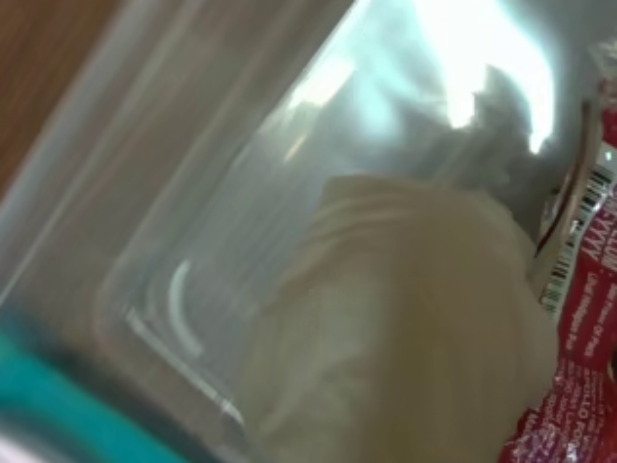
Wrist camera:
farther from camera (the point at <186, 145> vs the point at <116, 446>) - the point at <116, 446>
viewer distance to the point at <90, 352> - 28.7cm
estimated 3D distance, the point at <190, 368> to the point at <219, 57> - 12.5cm
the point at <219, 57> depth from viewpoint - 24.6cm
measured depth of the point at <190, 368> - 27.2cm
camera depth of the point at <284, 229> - 25.0cm
